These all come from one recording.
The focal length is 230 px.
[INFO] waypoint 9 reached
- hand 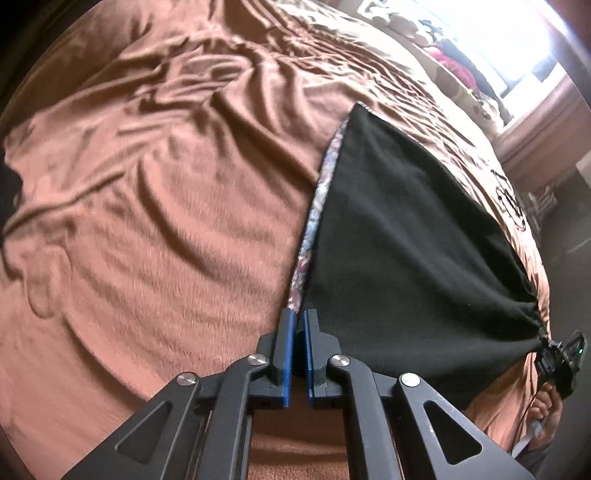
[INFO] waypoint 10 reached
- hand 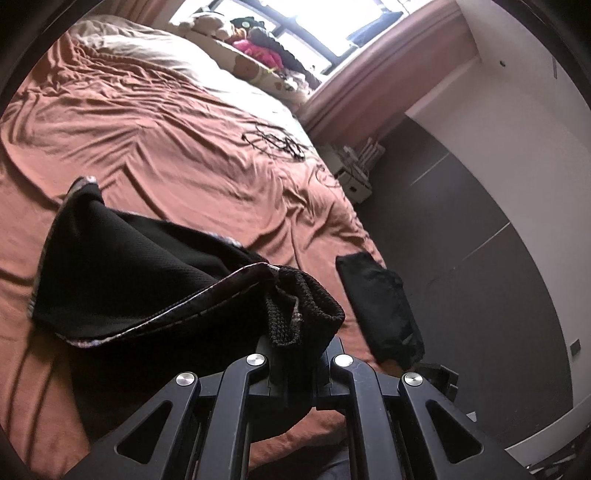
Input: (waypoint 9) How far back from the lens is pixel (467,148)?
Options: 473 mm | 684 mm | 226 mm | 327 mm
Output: 473 mm
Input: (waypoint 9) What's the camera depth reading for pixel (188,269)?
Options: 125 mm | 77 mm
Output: 125 mm
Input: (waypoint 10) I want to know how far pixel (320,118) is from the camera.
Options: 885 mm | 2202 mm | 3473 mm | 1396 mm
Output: 1396 mm
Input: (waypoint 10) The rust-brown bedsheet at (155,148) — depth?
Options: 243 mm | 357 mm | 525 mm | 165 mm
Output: 357 mm
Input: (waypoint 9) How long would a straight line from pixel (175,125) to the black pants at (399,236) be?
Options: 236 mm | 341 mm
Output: 236 mm
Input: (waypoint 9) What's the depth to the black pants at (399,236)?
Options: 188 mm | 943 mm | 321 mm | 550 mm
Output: 188 mm
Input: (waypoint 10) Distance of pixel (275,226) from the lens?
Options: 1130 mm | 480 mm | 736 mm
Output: 480 mm
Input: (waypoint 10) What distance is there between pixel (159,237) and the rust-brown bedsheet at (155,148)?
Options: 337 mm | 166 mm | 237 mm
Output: 237 mm
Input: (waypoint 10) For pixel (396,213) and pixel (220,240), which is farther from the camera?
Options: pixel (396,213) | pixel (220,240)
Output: pixel (396,213)
